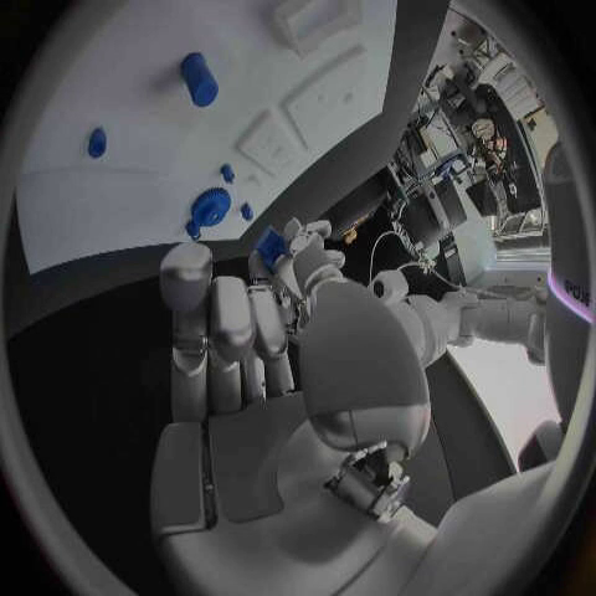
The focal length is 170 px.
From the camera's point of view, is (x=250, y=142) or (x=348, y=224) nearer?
(x=250, y=142)

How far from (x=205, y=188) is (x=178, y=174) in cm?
4.8

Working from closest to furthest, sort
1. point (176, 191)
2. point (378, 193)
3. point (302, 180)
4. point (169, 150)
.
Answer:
point (169, 150), point (176, 191), point (302, 180), point (378, 193)

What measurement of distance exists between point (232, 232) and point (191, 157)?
212mm

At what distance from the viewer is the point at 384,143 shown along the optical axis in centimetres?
33.7

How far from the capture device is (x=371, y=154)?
0.370m

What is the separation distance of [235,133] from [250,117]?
21mm

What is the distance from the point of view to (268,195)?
0.984ft

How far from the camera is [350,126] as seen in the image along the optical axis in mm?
221

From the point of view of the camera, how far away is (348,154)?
1.039ft

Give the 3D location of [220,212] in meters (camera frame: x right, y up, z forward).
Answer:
(-0.105, 0.098, 0.216)

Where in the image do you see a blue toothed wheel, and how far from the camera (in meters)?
(207, 206), 0.197 meters

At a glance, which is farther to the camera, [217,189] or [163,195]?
[217,189]

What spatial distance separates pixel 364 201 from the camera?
3.898 ft

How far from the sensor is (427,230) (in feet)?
2.932

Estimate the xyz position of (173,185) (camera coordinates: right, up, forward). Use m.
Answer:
(-0.133, 0.099, 0.141)

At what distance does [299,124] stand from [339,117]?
7.5 cm

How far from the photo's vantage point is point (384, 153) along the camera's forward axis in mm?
396
